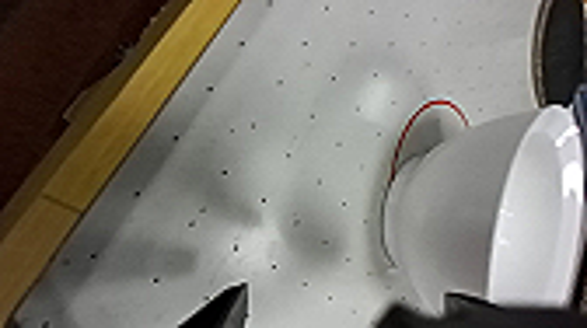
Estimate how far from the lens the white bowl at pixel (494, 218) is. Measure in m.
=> approx. 0.136 m
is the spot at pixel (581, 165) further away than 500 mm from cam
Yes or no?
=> no
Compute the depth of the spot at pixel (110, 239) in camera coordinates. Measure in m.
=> approx. 0.118 m
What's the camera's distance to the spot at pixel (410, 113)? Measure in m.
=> approx. 0.223 m
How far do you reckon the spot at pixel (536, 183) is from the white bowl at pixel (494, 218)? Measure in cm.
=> approx. 12.0 cm
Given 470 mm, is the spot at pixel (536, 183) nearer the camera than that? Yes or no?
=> yes
